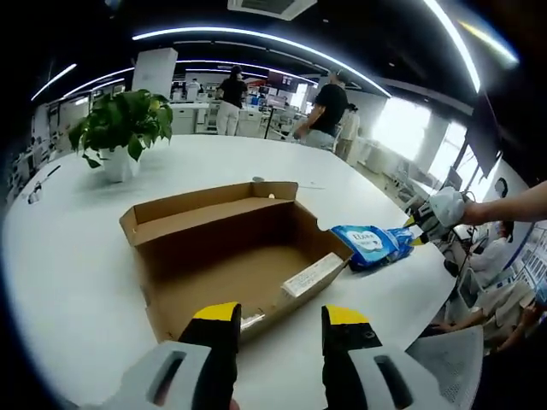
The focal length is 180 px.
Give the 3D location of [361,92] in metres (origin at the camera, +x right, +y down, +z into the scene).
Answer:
(2.365, -3.806, 3.912)

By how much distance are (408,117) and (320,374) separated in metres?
4.972

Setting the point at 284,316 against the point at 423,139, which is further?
the point at 423,139

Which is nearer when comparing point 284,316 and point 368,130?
point 284,316

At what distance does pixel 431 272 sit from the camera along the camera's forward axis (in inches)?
16.59

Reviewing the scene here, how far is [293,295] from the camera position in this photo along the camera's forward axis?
0.213 metres

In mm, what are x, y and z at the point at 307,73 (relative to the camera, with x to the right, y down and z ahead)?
(848, -4954, 4441)

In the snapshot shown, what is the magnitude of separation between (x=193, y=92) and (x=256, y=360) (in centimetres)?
541.9

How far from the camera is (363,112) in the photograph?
13.240 feet

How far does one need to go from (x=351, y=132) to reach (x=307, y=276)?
3409mm

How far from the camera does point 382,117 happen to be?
363.2 centimetres

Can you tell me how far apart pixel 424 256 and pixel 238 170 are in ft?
2.409

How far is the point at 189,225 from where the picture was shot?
0.756 feet

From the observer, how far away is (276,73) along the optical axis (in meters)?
2.245

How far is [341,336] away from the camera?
6.8 cm

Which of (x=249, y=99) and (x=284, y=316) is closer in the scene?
(x=284, y=316)

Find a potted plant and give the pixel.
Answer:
[121,128]

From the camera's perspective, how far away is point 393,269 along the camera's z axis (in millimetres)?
393
